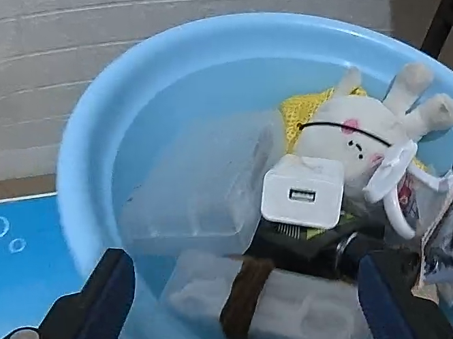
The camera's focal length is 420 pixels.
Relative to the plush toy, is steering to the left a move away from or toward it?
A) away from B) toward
A)
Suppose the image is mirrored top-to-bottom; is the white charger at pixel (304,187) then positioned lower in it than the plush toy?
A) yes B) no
B)
